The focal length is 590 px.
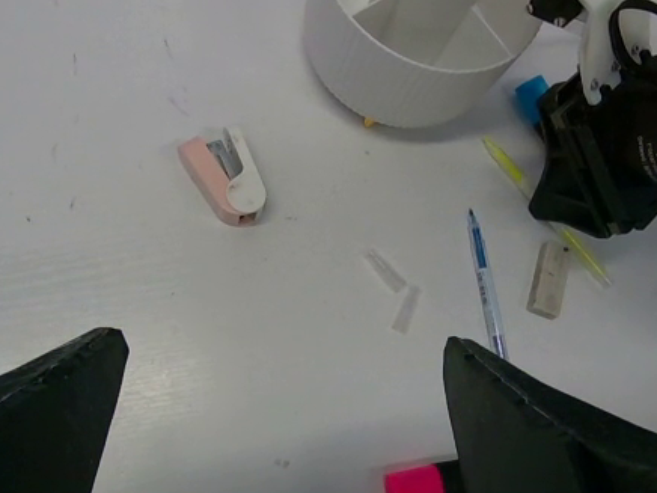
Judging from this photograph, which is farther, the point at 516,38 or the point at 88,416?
the point at 516,38

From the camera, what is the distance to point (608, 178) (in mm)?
350

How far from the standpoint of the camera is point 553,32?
1.669ft

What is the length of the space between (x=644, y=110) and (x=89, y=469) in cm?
31.9

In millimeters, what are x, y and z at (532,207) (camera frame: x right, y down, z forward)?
(149, -28, 442)

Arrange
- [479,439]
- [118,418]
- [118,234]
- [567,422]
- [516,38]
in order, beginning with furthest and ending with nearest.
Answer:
[516,38]
[118,234]
[118,418]
[479,439]
[567,422]

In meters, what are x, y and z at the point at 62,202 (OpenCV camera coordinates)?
(-0.171, -0.028, 0.374)

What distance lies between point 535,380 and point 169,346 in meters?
0.290

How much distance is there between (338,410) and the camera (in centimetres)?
37.5

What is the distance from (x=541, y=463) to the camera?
8.8cm

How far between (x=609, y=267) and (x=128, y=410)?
0.358 meters

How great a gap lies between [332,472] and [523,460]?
290mm

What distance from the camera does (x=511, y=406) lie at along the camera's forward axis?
0.331 feet

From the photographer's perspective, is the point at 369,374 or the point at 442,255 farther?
the point at 442,255

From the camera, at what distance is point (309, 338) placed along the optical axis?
1.263ft

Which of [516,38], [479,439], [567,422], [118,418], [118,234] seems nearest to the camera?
[567,422]

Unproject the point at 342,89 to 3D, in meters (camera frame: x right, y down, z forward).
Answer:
(0.009, -0.105, 0.406)

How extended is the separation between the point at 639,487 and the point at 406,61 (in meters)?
0.317

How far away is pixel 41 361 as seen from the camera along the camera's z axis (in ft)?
0.387

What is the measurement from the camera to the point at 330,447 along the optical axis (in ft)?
1.206

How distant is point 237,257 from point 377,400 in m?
0.131

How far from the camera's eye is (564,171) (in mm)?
392

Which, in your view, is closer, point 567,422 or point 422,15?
point 567,422
